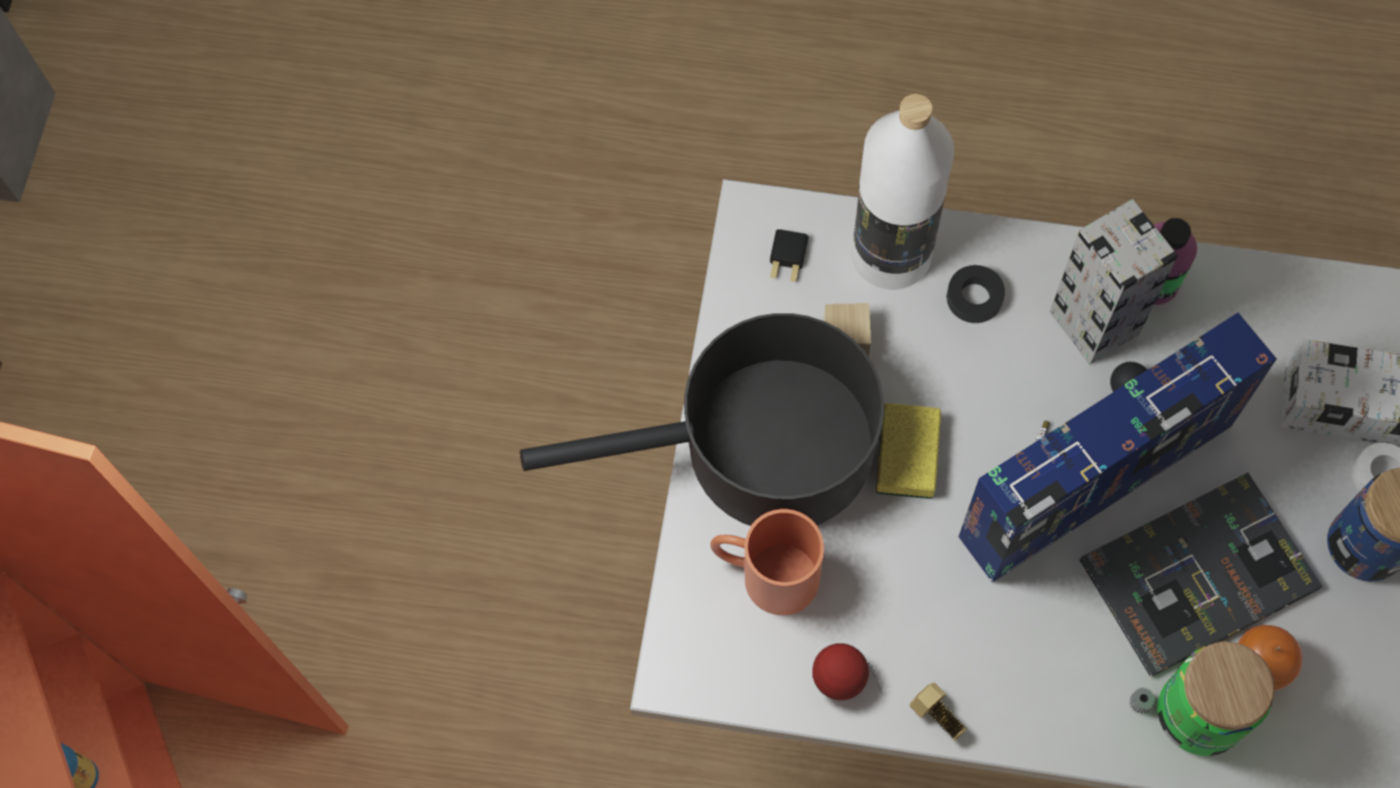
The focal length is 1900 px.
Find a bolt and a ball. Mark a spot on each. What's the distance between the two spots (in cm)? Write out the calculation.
Bolt: pixel (937, 710), depth ~ 186.8 cm
Ball: pixel (840, 671), depth ~ 185.0 cm
Gap in the image plane ~ 10.5 cm
Depth gap = 186.8 - 185.0 = 1.8 cm
Straight-line distance = sqrt(gap in the image plane**2 + depth gap**2) = sqrt(10.5**2 + 1.8**2) = 10.7 cm
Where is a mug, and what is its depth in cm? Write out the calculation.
Pixel: (779, 559)
Edges: (752, 524), (812, 599)
Span in the image = sqrt((812 - 752)**2 + (599 - 524)**2) = 96 px
Real span ~ 9.5 cm
Depth = focal length * real span / span in the image = 1900 * 9.5 / 96 = 188.0 cm
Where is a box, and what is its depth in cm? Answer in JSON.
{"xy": [1111, 281], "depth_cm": 186.3}
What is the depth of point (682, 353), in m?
2.961
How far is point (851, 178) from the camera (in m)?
3.070
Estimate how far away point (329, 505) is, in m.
2.879
